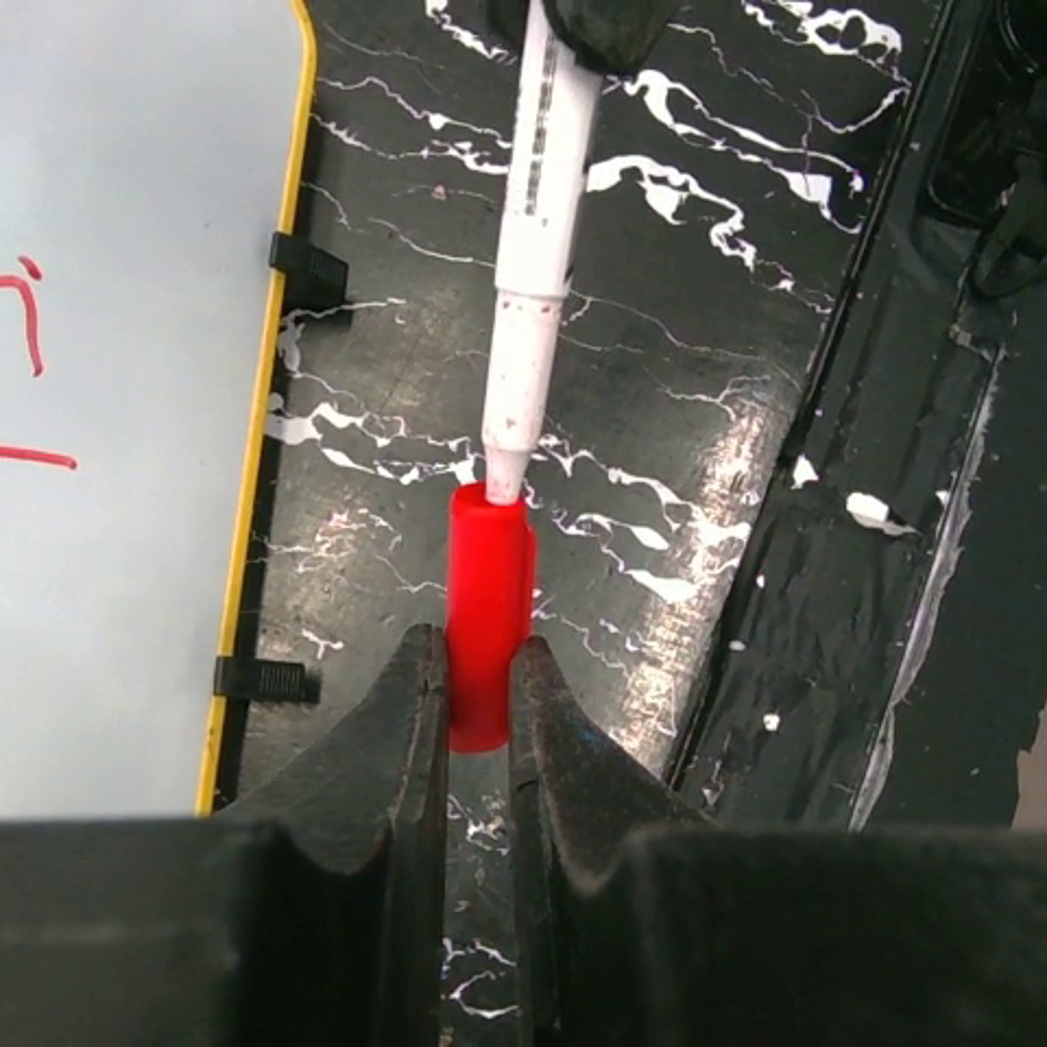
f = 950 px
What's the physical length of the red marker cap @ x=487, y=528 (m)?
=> 0.037 metres
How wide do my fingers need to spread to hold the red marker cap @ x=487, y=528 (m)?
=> 0.012 metres
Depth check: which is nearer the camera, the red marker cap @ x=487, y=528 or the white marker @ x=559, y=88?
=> the white marker
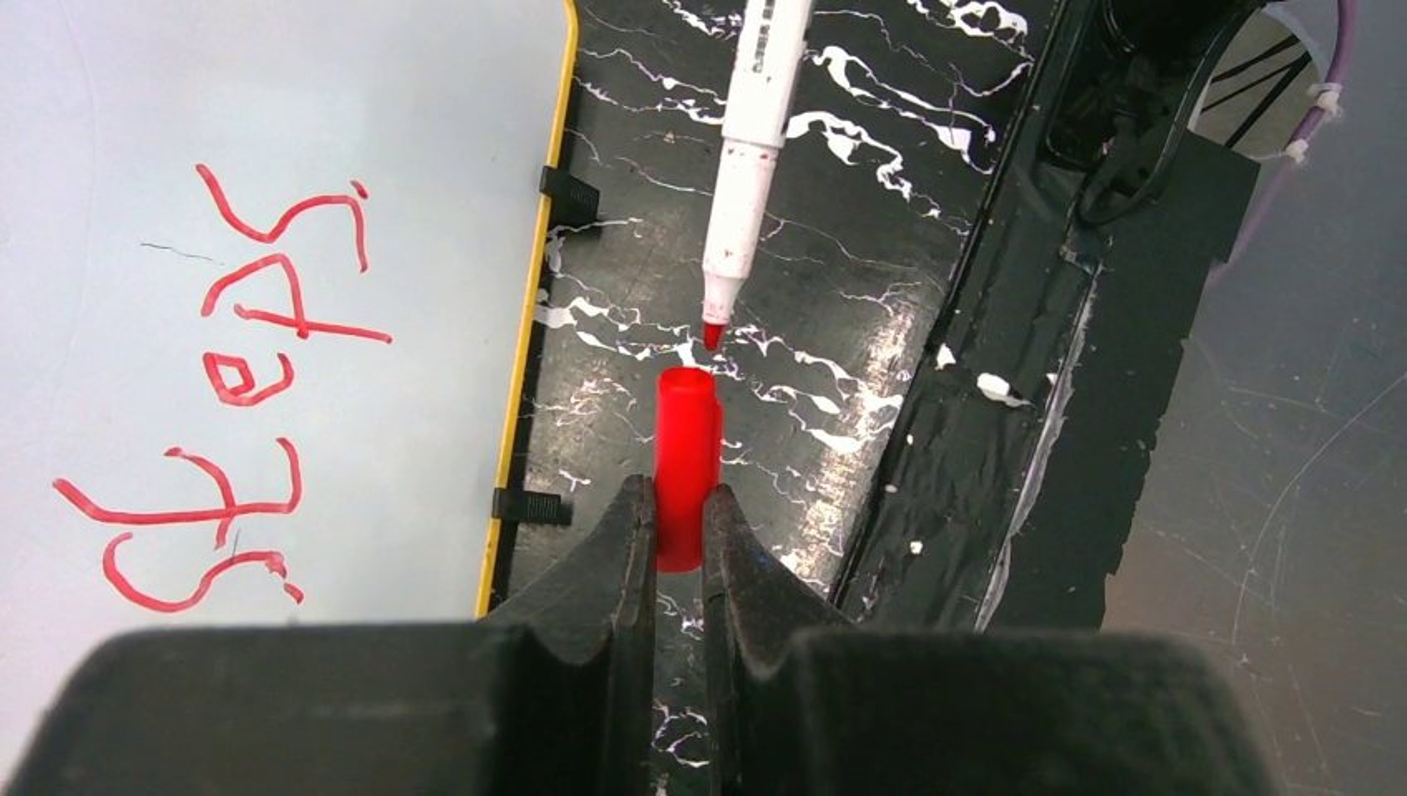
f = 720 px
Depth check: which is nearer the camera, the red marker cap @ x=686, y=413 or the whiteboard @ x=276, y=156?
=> the red marker cap
